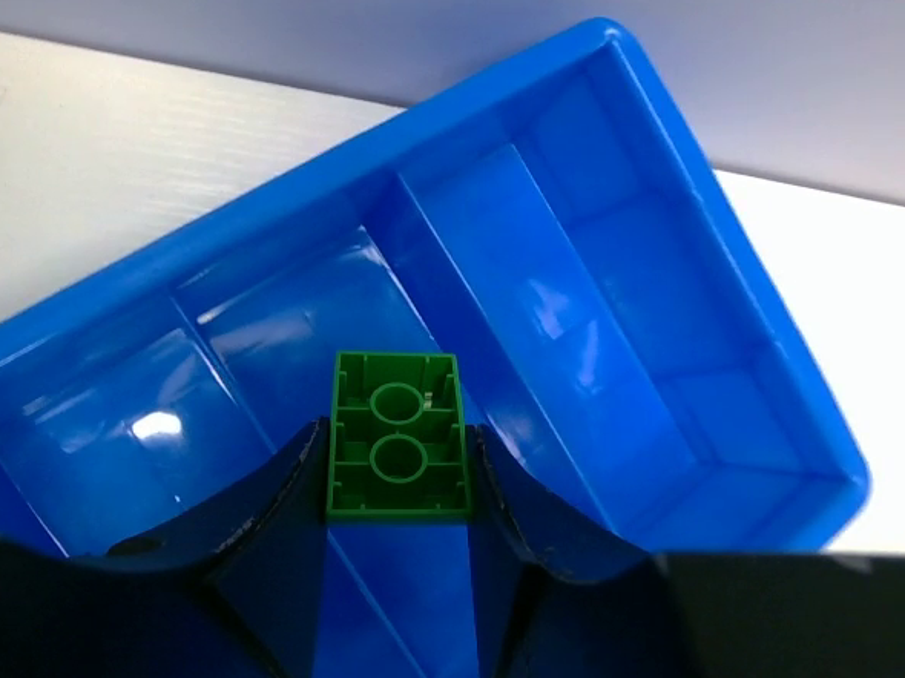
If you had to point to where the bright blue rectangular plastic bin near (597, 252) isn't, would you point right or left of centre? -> left
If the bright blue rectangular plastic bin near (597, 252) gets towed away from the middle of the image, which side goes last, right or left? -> left
